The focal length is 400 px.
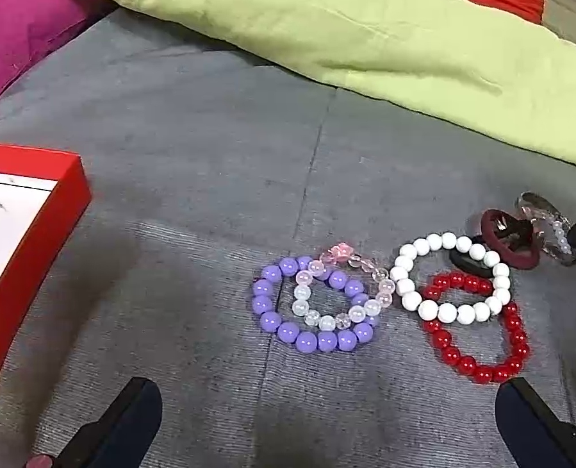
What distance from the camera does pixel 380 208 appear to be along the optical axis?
0.24m

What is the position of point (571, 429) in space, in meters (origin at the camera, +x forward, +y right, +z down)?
(0.066, 0.066, 0.045)

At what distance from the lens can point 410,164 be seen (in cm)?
27.6

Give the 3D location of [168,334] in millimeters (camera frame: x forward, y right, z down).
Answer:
(164, -54, 43)

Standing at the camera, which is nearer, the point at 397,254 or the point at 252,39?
the point at 397,254

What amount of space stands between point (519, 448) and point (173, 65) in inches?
14.75

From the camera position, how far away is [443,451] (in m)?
0.14

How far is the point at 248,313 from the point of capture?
0.583 feet

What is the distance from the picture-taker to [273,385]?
154 mm

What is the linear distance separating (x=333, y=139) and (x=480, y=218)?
0.12 metres

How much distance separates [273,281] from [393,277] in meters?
0.06

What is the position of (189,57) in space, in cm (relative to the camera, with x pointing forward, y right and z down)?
(34.8, -9.7, -17.2)

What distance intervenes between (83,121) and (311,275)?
21.8cm

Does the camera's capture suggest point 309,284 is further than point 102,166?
No

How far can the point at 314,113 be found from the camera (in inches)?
12.11

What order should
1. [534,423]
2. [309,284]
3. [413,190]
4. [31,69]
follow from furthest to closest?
[31,69] > [413,190] > [309,284] > [534,423]

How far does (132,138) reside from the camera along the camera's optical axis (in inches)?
10.19

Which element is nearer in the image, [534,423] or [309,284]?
[534,423]

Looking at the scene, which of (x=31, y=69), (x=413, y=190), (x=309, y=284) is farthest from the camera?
(x=31, y=69)

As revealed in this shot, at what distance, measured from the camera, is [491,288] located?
0.629 feet

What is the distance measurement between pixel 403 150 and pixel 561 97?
0.746 ft

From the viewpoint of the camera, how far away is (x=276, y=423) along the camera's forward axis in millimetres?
142

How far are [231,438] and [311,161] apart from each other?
0.18 metres
